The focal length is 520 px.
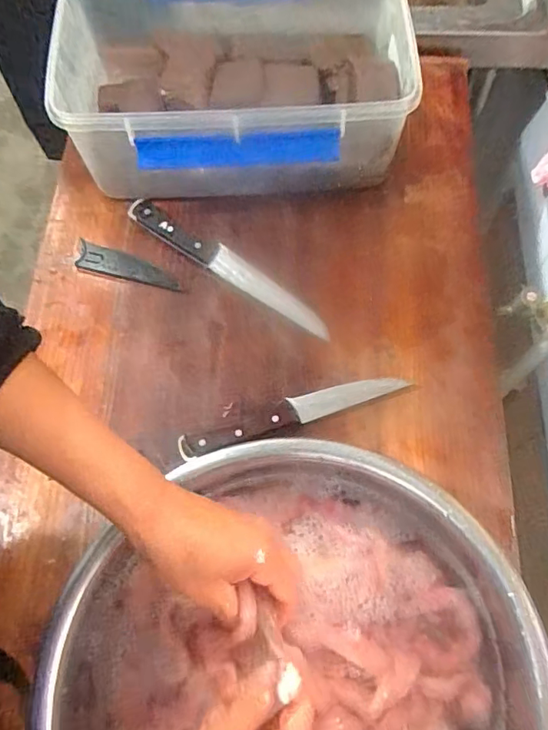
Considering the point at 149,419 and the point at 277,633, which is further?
the point at 149,419

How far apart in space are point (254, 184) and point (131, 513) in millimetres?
522

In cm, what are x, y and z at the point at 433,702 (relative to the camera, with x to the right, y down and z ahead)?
(13.3, 28.0, 40.4)

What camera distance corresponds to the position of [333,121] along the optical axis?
0.608 meters

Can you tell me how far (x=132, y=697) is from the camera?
1.334 ft

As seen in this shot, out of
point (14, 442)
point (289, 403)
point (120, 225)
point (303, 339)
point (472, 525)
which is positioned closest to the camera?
point (14, 442)

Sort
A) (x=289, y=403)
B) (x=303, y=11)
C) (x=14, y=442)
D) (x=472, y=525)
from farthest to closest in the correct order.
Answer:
(x=303, y=11)
(x=289, y=403)
(x=472, y=525)
(x=14, y=442)

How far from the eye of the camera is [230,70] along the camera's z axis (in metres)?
0.755

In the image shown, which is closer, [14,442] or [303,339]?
[14,442]

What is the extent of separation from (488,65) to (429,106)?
0.157 meters

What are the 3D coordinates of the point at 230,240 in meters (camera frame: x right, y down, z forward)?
(-0.056, -0.163, 0.710)

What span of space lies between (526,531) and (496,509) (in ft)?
1.217

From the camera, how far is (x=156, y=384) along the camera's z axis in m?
0.611

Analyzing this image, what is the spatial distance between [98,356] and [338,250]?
0.338 meters

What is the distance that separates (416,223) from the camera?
714mm

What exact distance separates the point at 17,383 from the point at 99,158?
0.432 metres

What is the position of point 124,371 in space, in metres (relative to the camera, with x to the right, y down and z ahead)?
(-0.175, 0.009, 0.617)

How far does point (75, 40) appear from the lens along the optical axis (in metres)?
0.703

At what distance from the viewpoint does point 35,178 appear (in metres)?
1.768

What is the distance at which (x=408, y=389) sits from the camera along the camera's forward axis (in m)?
0.605

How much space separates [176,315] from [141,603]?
34.3 centimetres

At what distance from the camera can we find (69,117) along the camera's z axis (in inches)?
23.61

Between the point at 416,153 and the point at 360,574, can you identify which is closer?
the point at 360,574
